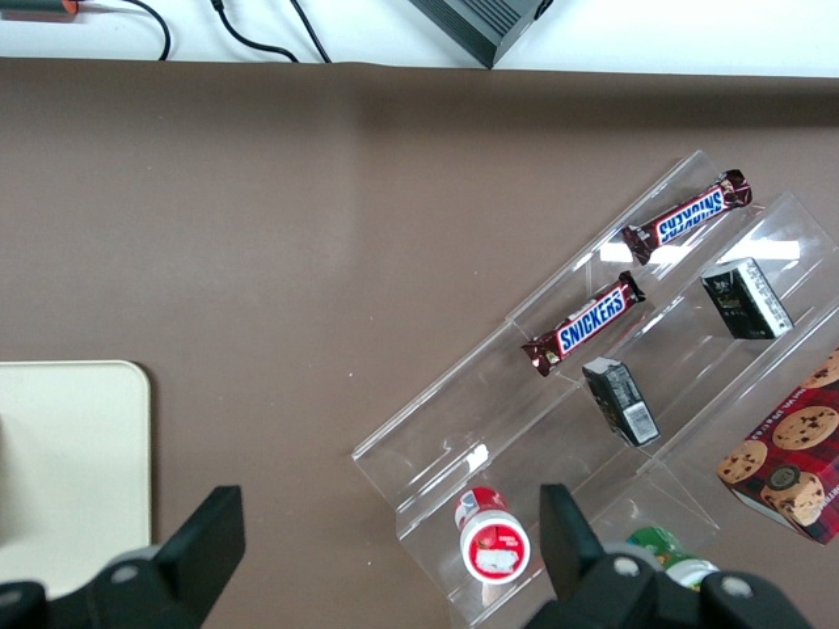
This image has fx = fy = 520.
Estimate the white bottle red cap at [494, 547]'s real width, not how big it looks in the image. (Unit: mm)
48 millimeters
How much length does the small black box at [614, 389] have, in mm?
80 millimeters
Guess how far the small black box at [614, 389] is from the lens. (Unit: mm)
437 millimeters
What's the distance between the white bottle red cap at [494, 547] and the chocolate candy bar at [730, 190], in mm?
446 millimeters
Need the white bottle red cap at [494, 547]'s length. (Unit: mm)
79 millimeters
